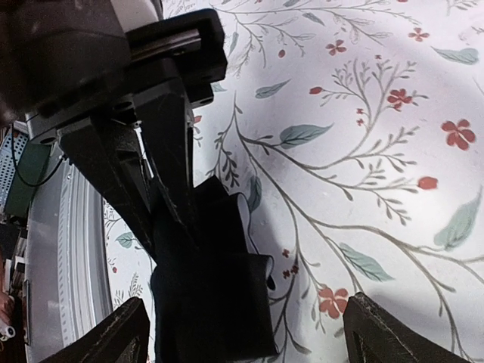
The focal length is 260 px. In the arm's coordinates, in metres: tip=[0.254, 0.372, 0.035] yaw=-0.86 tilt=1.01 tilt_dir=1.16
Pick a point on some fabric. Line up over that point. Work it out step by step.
Fabric: at (343, 124)
Spot straight below the gripper: (269, 307)
Error right in the image ≈ 0.045 m
Error up in the image ≈ 0.086 m
Image right, in the arm's axes = (cos(yaw), sin(yaw)) = (cos(-0.86), sin(-0.86)) = (0.652, -0.758)
Image up, in the arm's axes = (-sin(yaw), cos(yaw)) = (0.758, 0.652)
Move = error right × image right + error up × image up = 0.045 × (0.652, -0.758) + 0.086 × (0.758, 0.652) = (0.095, 0.022) m
New position = tip + move = (0.254, 0.372) + (0.095, 0.022) = (0.349, 0.394) m
Distance to move = √(0.095² + 0.022²) = 0.098 m
Lined up before moving (within 0.02 m)? 0.098 ≥ 0.02, so no
